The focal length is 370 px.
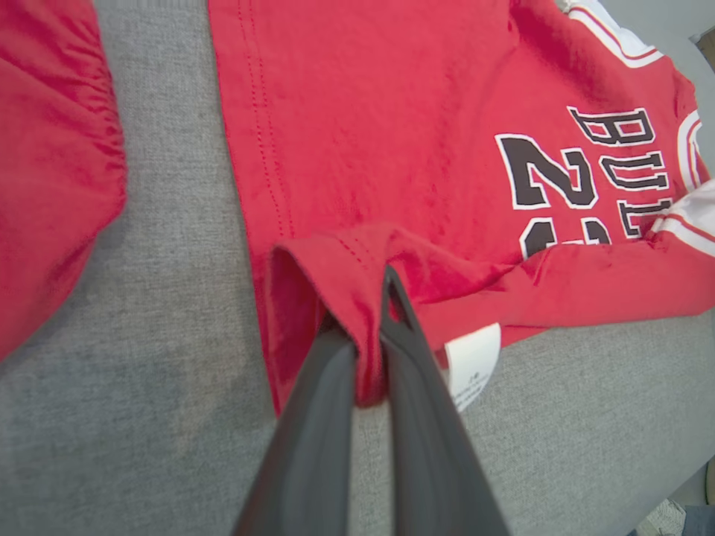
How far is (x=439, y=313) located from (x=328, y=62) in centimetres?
11.5

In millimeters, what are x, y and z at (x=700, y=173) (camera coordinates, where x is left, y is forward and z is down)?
(-278, 281, -76)

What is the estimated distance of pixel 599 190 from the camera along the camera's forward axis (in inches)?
8.55

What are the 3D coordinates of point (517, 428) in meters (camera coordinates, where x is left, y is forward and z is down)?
(-0.073, 0.166, 0.073)

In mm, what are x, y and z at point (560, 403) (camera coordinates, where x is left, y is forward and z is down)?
(-100, 180, 67)

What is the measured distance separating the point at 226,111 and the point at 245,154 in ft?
0.055

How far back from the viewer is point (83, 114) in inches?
3.82

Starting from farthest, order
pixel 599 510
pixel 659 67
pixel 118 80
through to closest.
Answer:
1. pixel 659 67
2. pixel 599 510
3. pixel 118 80

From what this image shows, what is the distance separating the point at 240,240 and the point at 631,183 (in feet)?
0.818

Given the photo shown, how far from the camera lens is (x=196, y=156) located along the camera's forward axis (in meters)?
0.122

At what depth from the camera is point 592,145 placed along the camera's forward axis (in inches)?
8.75

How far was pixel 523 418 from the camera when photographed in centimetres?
16.7

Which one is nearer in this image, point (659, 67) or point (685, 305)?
point (685, 305)

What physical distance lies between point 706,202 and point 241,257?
296 millimetres

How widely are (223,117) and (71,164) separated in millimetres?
51

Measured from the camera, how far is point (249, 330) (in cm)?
12.2

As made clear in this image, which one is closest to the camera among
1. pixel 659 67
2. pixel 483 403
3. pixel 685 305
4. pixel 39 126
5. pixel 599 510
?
pixel 39 126

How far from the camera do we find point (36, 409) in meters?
0.094

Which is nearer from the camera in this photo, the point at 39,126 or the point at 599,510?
the point at 39,126

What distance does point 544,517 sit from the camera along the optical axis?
17.1cm

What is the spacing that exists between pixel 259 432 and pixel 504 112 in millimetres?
191

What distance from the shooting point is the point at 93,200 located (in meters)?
0.095

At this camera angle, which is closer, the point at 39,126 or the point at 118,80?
the point at 39,126
